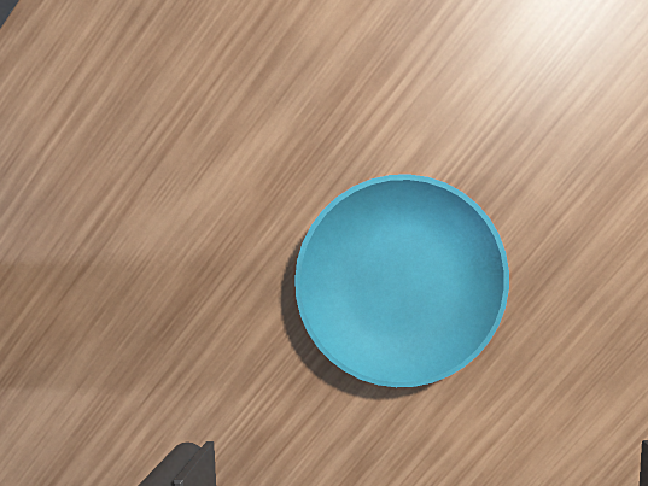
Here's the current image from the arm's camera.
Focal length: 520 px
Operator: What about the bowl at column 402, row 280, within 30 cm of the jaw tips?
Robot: yes
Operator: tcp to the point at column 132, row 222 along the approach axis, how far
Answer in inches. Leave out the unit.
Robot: 8.1
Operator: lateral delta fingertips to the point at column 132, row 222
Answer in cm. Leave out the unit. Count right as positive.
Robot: -15.7
